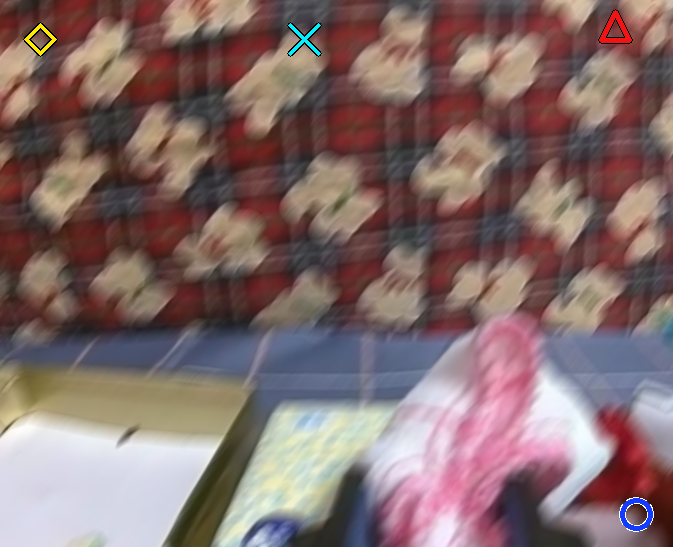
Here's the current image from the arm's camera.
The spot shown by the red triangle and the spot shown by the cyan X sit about 27 centimetres from each other.
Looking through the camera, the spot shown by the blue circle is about 16 centimetres away.
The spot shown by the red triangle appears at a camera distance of 41 centimetres.
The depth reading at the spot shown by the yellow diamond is 41 centimetres.
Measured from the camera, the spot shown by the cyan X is 41 centimetres away.
